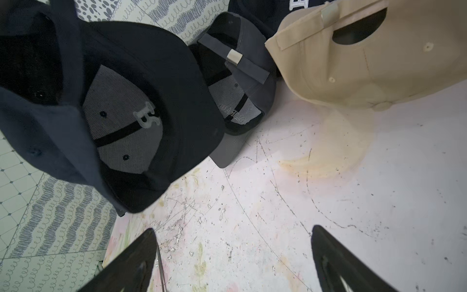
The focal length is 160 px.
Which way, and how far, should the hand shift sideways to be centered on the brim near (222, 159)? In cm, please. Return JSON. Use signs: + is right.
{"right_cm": -2.0}
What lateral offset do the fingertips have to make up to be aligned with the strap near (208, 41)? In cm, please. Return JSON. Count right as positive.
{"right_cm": -3.9}
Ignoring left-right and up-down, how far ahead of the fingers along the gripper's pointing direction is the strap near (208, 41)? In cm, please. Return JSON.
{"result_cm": 23.3}
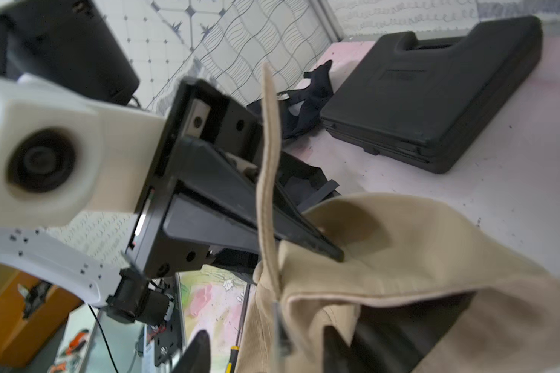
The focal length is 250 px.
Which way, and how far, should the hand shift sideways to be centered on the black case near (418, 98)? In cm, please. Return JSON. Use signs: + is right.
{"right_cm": 20.2}
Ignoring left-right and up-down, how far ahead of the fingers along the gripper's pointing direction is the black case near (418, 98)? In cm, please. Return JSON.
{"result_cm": 29.3}
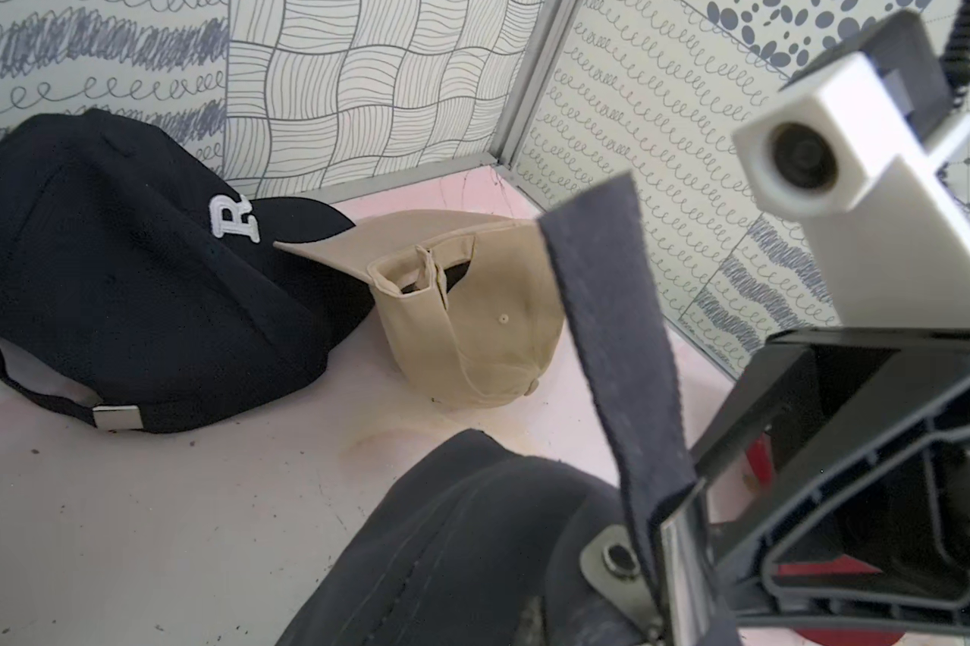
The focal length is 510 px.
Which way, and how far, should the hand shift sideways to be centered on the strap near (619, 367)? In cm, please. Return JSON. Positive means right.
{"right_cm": 0.8}
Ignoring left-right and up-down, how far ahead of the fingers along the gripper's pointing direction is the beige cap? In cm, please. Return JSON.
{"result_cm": 32.8}
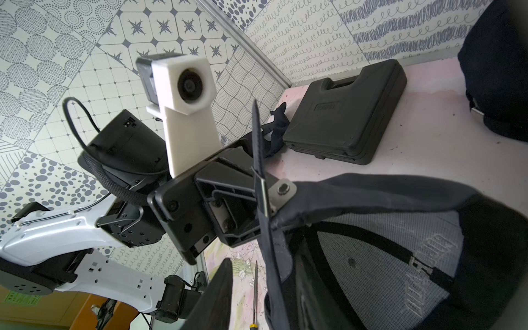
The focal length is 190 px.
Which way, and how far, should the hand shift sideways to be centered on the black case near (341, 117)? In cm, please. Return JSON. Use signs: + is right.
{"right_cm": 15.7}
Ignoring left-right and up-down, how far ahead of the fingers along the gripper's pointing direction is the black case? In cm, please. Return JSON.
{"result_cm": 30.5}
